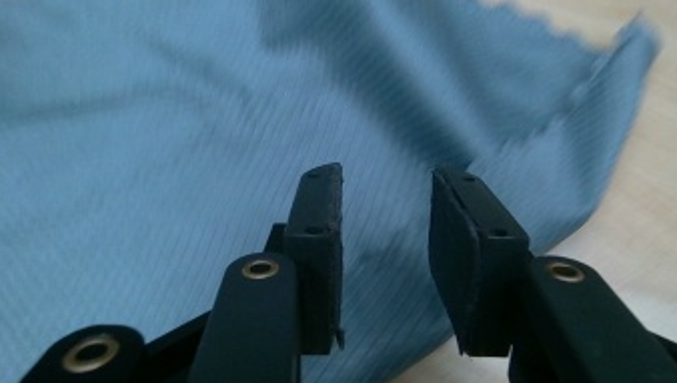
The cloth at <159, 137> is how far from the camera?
~5.3 inches
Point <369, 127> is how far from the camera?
~4.8 inches
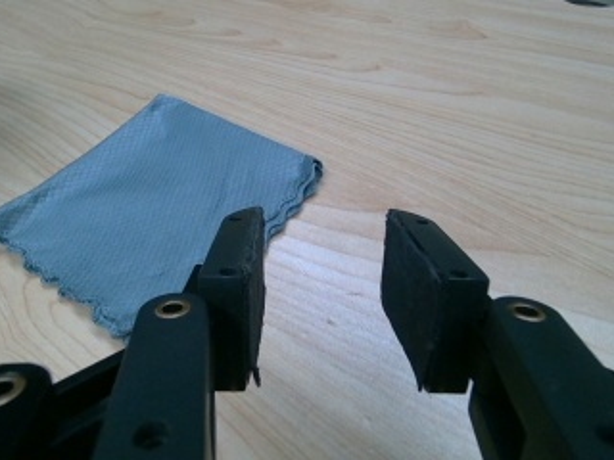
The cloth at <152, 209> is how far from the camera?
~8.1 inches
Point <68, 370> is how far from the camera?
~6.3 inches
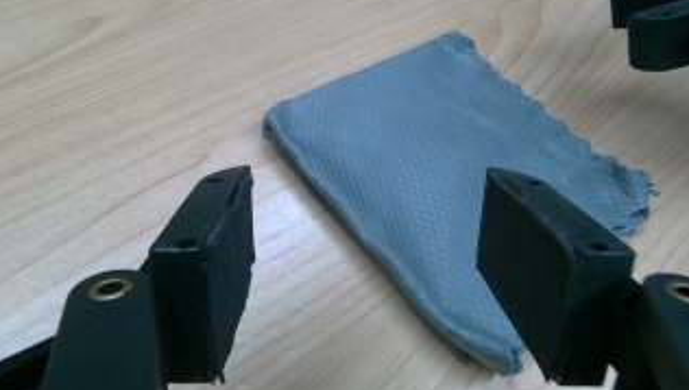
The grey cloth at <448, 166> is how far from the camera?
~7.8 inches
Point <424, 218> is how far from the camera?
~7.1 inches
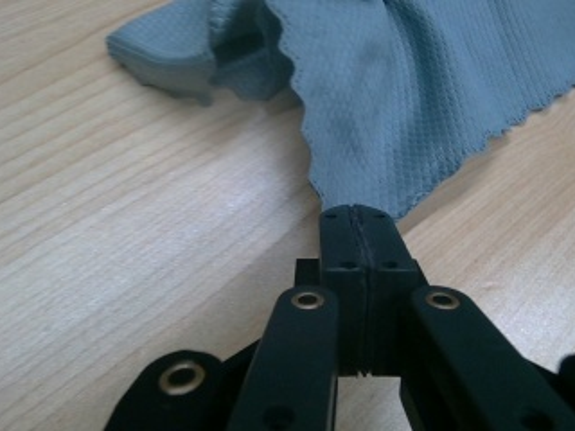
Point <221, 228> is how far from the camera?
~5.0 inches
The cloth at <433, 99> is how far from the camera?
~5.2 inches
